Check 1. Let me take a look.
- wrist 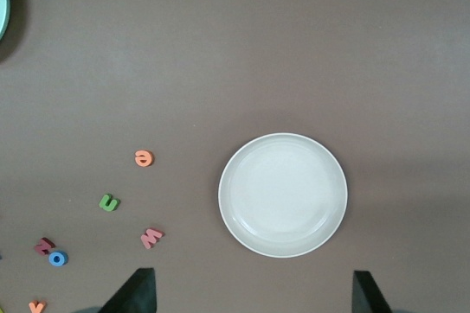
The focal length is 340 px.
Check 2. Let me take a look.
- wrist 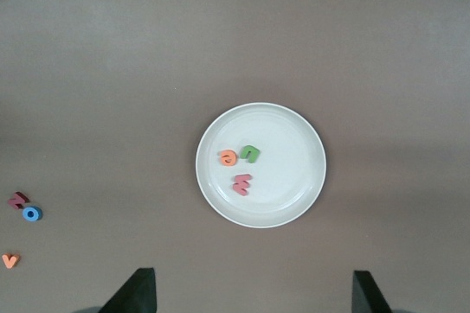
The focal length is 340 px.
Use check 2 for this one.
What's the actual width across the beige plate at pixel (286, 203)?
Approx. 19.9 centimetres
